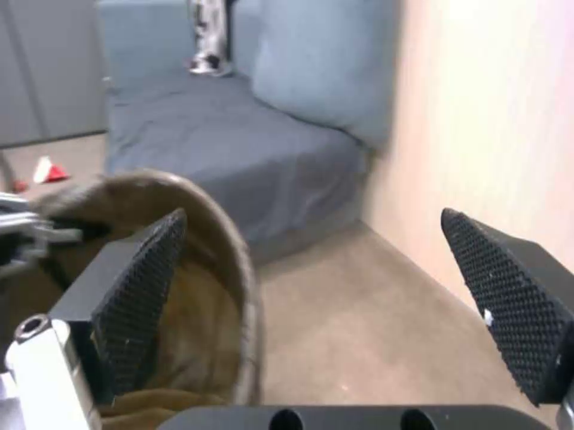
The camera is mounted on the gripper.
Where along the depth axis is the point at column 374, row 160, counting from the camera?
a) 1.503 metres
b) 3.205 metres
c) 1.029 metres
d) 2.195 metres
c) 1.029 metres
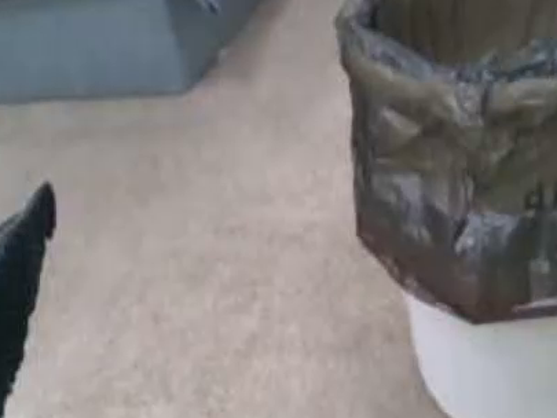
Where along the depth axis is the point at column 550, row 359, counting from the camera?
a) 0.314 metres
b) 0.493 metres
b) 0.493 metres
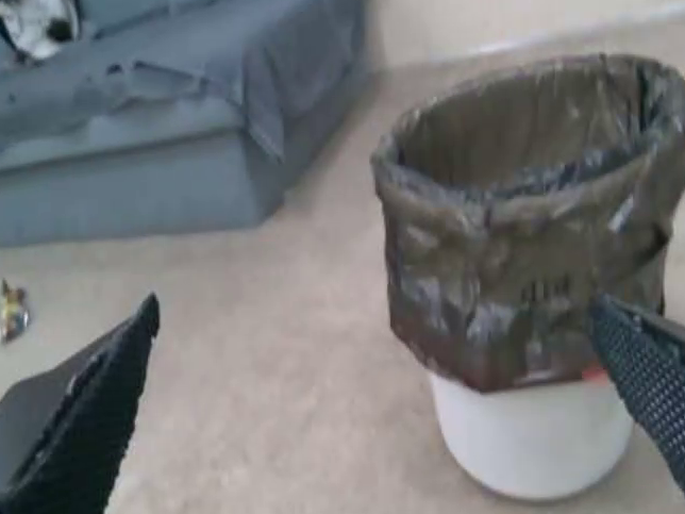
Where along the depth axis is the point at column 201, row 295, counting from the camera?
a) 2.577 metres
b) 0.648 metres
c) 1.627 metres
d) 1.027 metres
d) 1.027 metres
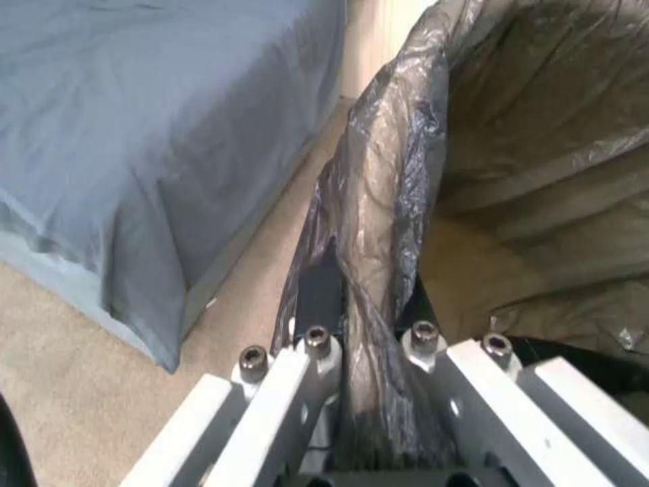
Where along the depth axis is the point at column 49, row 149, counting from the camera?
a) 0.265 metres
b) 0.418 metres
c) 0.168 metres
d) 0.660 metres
b) 0.418 metres
